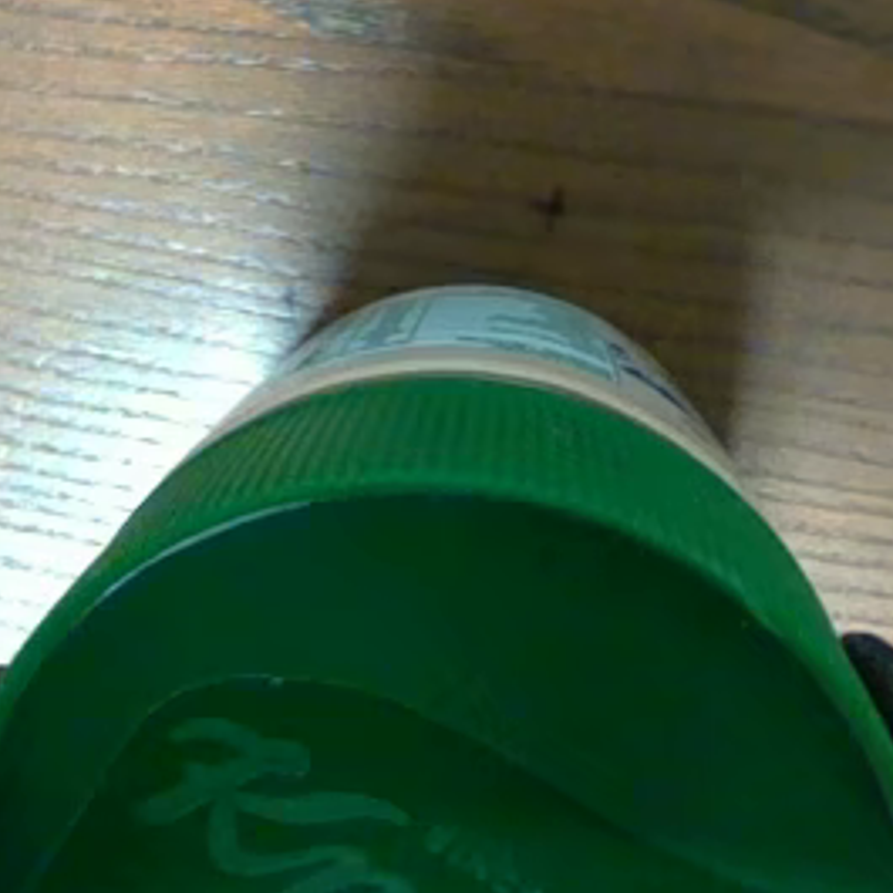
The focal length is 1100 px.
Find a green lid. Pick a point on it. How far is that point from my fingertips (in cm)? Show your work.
Where the fingertips would meet: at (405, 750), depth ≈ 9.5 cm
Green lid: at (429, 709), depth ≈ 6.8 cm
Ahead = object depth - fingertip depth = 6.8 - 9.5 = -2.7 cm
Right of the fingertips ≈ 0.2 cm
Down from the fingertips ≈ -1.2 cm
Distance = √(ahead² + right² + down²) = √((-2.7)² + 0.2² + (-1.2)²) = 3.0 cm
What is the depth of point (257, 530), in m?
0.067
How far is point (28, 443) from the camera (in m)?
0.158
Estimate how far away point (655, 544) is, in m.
0.066
